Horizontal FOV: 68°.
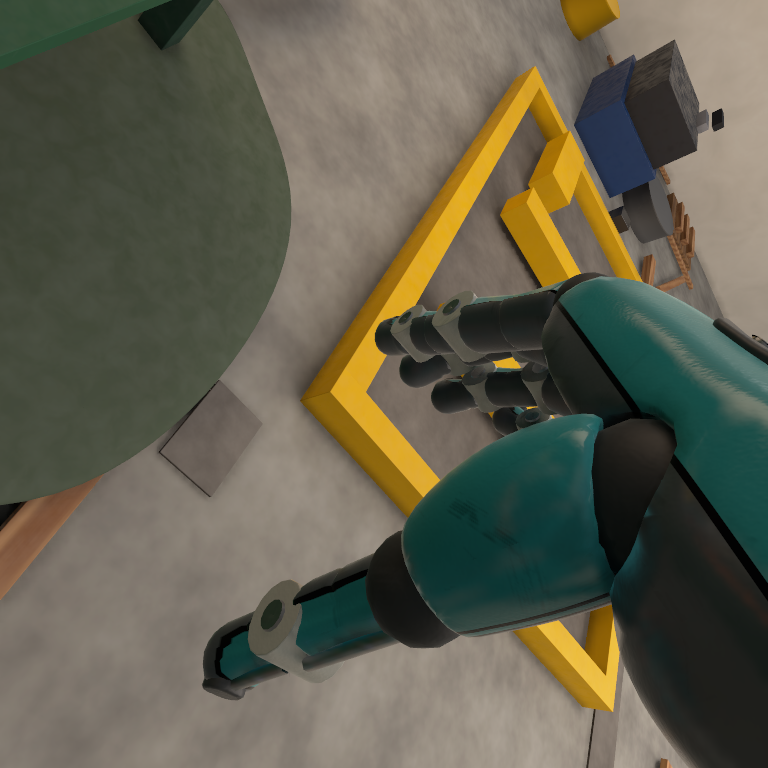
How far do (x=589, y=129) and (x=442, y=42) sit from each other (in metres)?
1.52

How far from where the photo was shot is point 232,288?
125.6 centimetres

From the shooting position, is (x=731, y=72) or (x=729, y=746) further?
(x=731, y=72)

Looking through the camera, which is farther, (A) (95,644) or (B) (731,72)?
(B) (731,72)

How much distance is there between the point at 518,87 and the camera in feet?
9.21

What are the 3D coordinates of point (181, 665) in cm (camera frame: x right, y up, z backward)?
(-39.6, -55.0, -110.4)

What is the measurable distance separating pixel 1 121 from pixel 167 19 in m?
0.44

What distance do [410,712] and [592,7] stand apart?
4.41m

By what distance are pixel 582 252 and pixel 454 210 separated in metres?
1.44

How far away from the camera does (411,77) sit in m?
2.24

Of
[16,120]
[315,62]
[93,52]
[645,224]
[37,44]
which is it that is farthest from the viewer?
[645,224]

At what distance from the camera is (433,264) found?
1848 millimetres

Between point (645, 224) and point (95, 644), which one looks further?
point (645, 224)

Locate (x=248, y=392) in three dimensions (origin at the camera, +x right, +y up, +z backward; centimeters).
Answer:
(-32.5, -2.0, -135.5)

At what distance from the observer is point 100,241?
1047mm

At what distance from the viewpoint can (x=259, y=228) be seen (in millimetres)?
1354

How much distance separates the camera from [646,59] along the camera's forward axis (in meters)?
3.85

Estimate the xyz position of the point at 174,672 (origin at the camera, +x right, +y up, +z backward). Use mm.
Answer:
(-405, -557, -1092)

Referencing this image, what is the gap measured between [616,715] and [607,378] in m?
2.81

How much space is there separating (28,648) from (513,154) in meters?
2.69

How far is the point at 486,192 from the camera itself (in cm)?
245.7

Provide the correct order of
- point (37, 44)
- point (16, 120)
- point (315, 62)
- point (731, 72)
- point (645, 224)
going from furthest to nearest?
point (731, 72) → point (645, 224) → point (315, 62) → point (16, 120) → point (37, 44)

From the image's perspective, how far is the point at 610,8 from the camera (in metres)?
3.85
